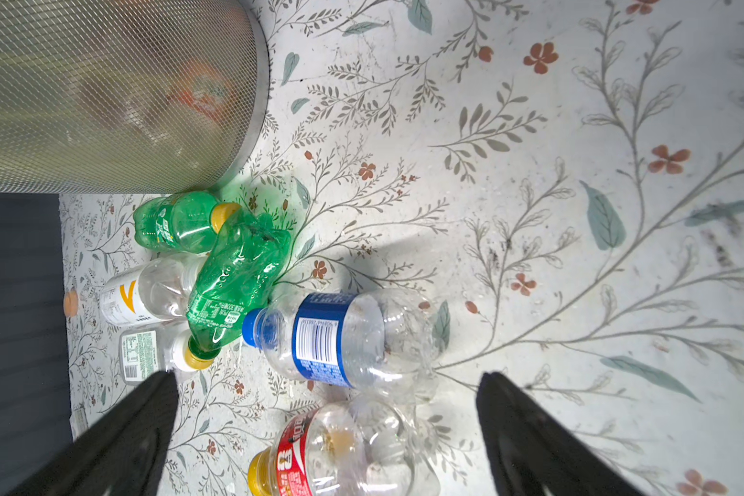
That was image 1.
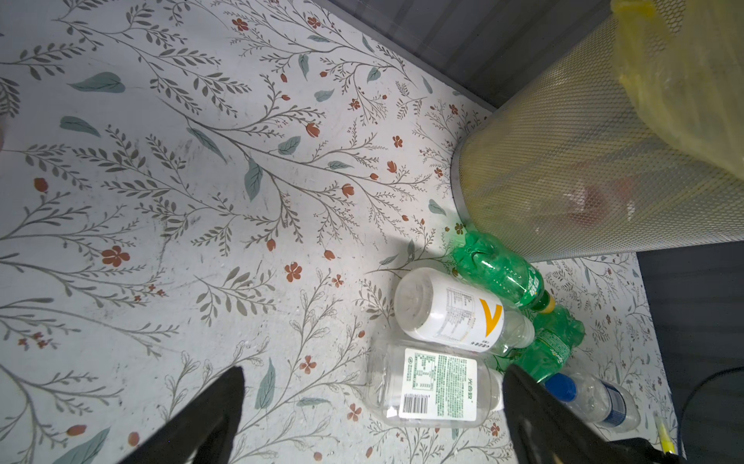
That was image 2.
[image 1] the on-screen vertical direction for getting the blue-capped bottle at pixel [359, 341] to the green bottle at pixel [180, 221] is up
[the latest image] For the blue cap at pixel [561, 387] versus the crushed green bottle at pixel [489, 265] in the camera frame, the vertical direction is down.
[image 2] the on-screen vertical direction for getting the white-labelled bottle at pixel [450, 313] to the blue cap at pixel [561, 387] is down
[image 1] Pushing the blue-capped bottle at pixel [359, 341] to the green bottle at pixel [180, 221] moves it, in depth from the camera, farther
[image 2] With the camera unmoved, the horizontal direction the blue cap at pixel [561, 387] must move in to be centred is left.
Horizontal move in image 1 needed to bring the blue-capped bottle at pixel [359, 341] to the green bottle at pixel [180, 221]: left.
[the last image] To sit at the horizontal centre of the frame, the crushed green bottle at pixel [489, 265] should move left.
